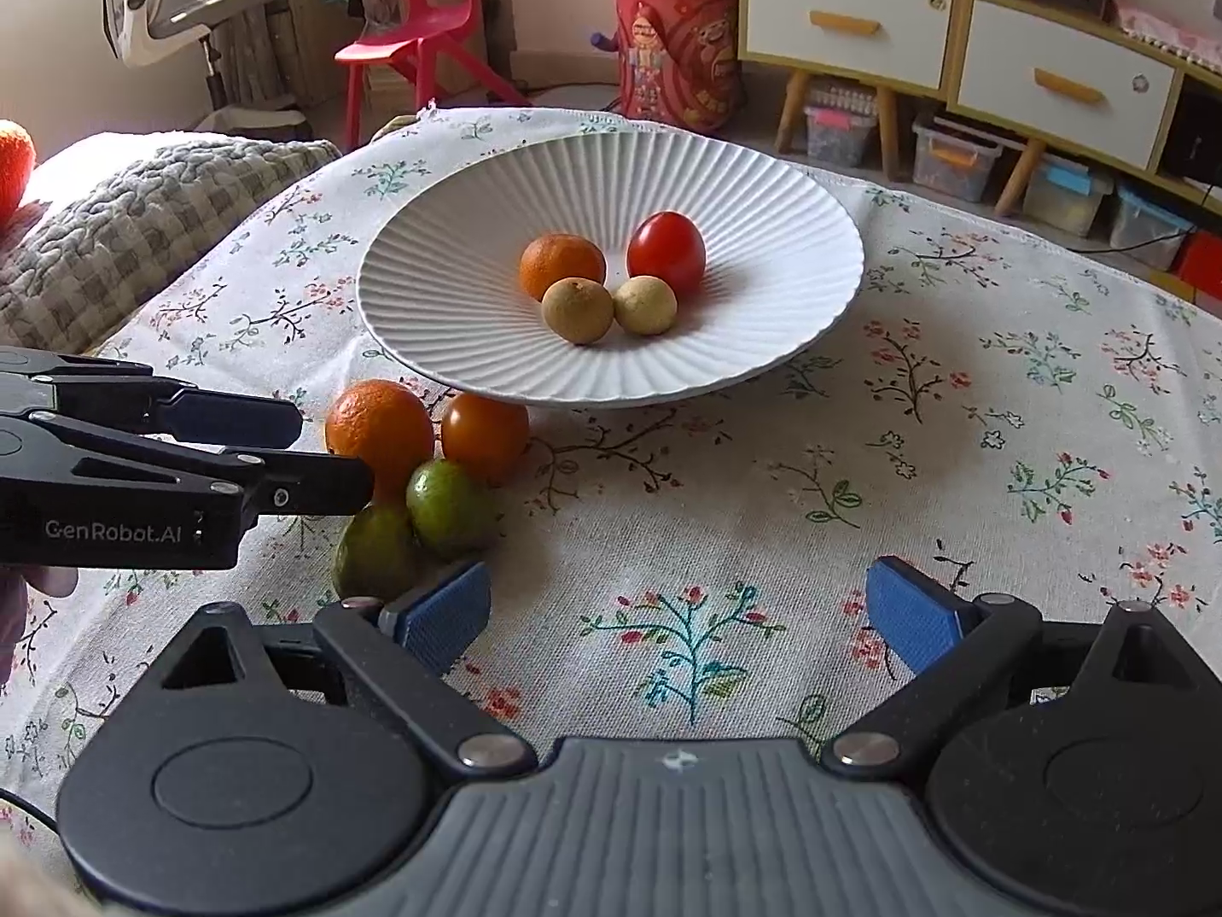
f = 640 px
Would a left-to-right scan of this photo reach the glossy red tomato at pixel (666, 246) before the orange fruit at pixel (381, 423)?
no

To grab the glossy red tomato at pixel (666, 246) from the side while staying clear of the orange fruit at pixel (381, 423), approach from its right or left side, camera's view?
right

